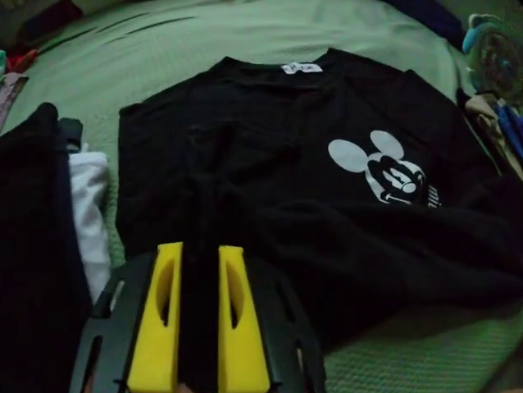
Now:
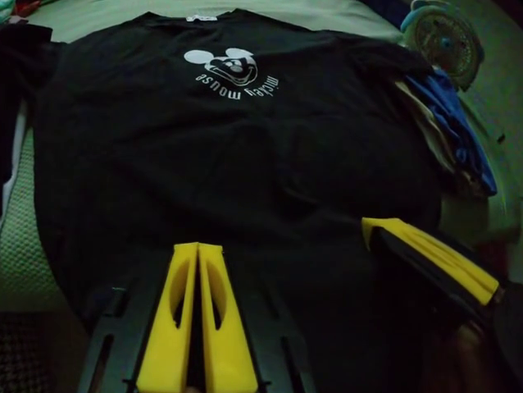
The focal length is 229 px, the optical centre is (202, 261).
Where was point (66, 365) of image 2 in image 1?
out of view
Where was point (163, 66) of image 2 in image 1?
[325, 198]
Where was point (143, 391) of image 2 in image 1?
on the gripper
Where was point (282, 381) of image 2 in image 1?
on the gripper
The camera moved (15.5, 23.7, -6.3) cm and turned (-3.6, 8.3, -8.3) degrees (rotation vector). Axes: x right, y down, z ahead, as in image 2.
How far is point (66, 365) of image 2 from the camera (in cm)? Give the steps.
In image 1: out of view, so can't triangulate
Depth by eye ≈ 61.4 cm
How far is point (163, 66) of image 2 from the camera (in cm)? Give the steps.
In image 1: (325, 198)
Lens distortion: too large to triangulate
Depth by eye ≈ 27.0 cm
